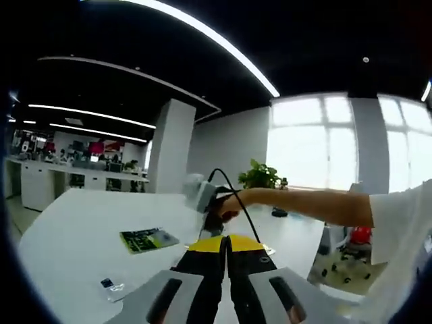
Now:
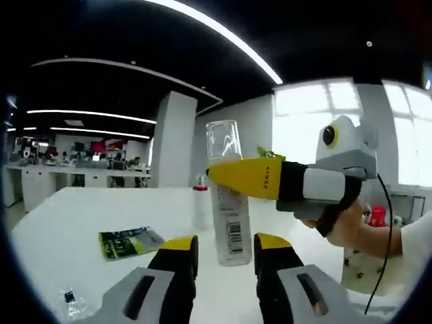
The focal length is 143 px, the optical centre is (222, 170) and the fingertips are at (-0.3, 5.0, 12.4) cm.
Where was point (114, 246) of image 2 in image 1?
[136, 242]
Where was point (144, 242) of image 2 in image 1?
[159, 239]
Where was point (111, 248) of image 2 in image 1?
[134, 244]
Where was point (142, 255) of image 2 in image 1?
[160, 249]
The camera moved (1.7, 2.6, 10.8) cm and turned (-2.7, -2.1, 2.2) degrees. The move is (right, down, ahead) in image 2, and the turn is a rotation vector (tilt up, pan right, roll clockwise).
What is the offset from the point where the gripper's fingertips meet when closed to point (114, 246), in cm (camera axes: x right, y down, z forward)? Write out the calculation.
Match in image 1: (136, 242)
Lens distortion: too large to triangulate
Estimated depth ≈ 20.5 cm
Right of the camera ≈ -23.0 cm
Down from the camera ≈ 16.2 cm
From the fingertips = (right, down, depth) - fingertips = (-23.0, 16.2, 20.5) - (-0.3, 5.0, 12.4) = (-22.7, 11.2, 8.1) cm
Between the fingers? no
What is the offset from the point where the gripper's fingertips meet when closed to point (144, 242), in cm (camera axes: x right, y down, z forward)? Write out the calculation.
Match in image 1: (159, 239)
Lens distortion: too large to triangulate
Estimated depth ≈ 26.2 cm
Right of the camera ≈ -18.1 cm
Down from the camera ≈ 16.6 cm
From the fingertips = (right, down, depth) - fingertips = (-18.1, 16.6, 26.2) - (-0.3, 5.0, 12.4) = (-17.8, 11.6, 13.8) cm
Between the fingers? no
